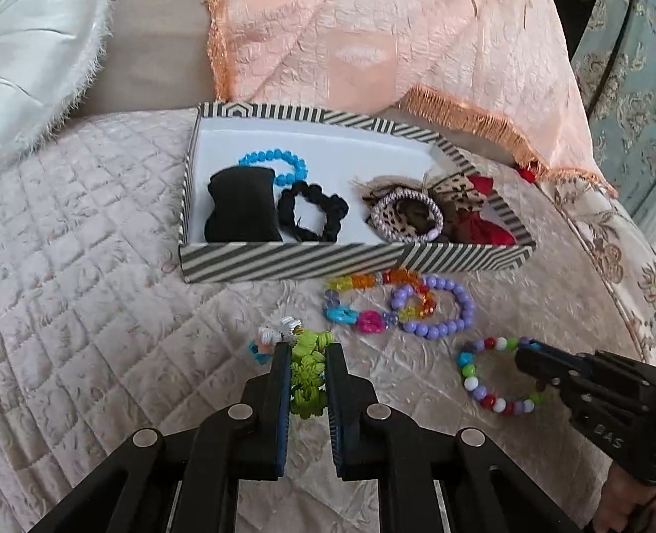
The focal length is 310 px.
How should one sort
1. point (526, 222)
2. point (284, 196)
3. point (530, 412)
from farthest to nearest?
point (526, 222)
point (284, 196)
point (530, 412)

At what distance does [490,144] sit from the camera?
1.744 ft

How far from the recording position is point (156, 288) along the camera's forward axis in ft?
0.578

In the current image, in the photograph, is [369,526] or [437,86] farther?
[437,86]

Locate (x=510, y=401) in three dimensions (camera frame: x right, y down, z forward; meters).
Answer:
(0.134, 0.095, 0.180)

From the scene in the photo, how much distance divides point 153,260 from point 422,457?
20.0cm

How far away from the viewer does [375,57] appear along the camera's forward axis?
37.3 centimetres

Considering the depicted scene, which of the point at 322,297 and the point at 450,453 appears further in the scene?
the point at 322,297

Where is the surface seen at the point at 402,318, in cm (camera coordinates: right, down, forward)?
(5.1, 3.5, 20.3)

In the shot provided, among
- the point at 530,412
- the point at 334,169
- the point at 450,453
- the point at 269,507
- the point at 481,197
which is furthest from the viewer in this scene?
the point at 334,169

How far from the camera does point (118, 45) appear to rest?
294 mm

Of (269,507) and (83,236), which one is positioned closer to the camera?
(269,507)

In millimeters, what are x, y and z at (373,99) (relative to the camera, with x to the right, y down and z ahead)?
(71, -250, 413)

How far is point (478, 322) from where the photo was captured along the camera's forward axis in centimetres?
22.8

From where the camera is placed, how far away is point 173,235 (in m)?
0.209

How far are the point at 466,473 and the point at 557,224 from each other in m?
0.556

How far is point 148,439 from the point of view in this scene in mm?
60

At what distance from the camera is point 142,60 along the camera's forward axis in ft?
1.081

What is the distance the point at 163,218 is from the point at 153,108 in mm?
313

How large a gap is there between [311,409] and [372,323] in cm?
9.8

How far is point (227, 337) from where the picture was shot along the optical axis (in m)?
0.168

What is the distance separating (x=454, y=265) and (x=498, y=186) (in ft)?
0.939

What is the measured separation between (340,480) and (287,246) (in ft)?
0.431
